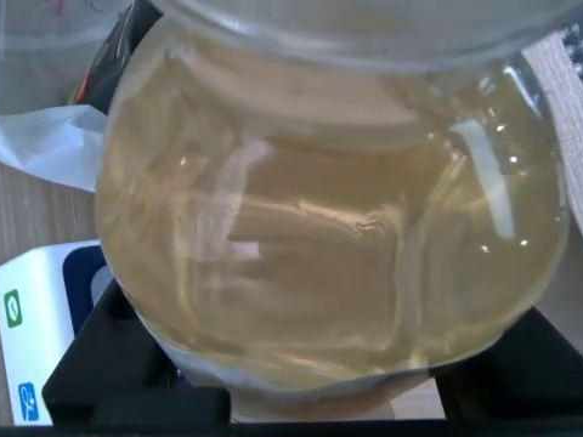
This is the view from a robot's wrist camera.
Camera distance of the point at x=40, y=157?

17 centimetres.

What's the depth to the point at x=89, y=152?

19 centimetres.

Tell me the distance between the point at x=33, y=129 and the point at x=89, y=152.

3 centimetres.

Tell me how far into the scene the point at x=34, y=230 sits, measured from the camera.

22 centimetres.

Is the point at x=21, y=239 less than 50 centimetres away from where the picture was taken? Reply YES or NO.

YES.

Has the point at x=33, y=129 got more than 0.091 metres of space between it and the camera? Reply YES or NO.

YES.

